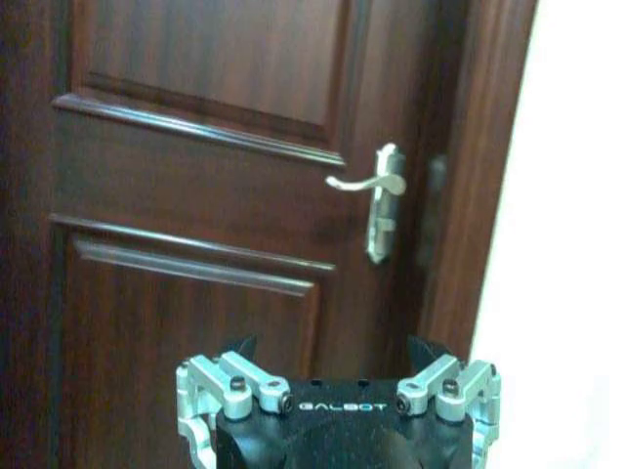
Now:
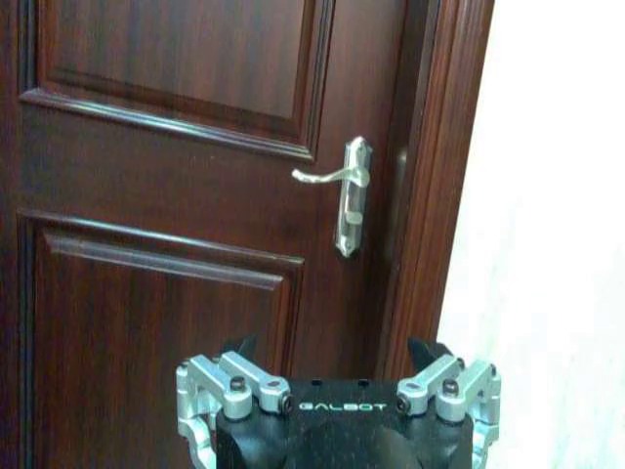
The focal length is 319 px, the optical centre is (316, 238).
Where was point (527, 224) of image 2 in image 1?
[562, 233]
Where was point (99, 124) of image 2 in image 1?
[131, 129]
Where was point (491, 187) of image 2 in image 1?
[527, 196]
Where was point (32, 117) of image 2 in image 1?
[65, 122]
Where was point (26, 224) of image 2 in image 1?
[57, 230]
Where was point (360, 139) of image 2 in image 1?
[392, 146]
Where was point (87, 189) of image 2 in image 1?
[118, 194]
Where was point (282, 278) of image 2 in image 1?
[313, 285]
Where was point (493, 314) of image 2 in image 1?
[527, 322]
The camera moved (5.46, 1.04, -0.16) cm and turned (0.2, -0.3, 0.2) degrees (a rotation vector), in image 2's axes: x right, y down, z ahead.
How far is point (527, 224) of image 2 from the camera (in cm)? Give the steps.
Match in image 1: (562, 233)
Lens distortion: small
With the camera's turn undone = (562, 233) rotated by (-0.2, 0.3, -0.2) degrees = (565, 233)
Parallax in x = 565 - 527 = 38 px
Pixels from centre = 565 - 316 = 249 px
Depth = (focal length × move right - pixels from centre × move ahead) / parallax = (319 × 5.46 - 249 × (-0.16)) / 38 = (1741.74 - (-39.84)) / 38 = 1781.58 / 38 = 46.9 cm
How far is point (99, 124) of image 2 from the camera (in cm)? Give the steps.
Match in image 1: (131, 129)
Lens distortion: small, but non-square pixels can throw off triangulation
Depth ≈ 49.9 cm
